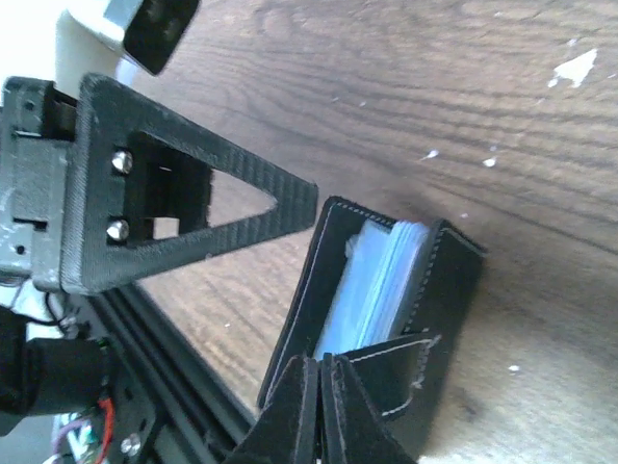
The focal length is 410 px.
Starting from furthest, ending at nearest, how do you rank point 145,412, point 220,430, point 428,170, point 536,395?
point 145,412 > point 220,430 > point 428,170 > point 536,395

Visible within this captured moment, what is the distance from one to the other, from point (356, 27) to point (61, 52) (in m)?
0.209

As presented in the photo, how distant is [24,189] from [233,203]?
20.6 cm

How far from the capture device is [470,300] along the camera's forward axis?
0.195 m

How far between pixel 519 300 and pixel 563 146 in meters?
0.076

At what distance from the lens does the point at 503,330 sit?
18.5cm

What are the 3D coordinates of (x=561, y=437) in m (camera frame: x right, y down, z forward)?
(0.103, 0.084, 0.162)

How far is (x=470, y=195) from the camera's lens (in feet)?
0.693

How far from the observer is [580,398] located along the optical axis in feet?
0.529

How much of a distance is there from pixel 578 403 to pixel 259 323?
7.36 inches

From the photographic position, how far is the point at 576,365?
16.5 centimetres

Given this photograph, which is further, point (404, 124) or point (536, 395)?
point (404, 124)

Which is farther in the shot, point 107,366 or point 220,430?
point 107,366

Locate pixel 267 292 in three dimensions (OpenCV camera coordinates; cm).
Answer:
(-2.9, 4.2, 28.3)

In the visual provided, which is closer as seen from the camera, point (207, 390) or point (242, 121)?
point (207, 390)

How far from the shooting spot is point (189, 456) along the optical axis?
288mm

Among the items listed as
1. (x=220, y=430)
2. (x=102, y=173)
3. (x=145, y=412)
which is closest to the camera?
(x=102, y=173)

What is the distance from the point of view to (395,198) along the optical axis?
0.781 ft

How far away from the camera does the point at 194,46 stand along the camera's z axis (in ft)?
1.460

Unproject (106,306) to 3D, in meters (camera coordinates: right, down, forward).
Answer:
(-0.201, 0.074, 0.403)

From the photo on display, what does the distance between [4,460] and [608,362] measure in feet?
1.988

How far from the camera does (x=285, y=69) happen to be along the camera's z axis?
0.334m

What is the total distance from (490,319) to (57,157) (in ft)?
0.611
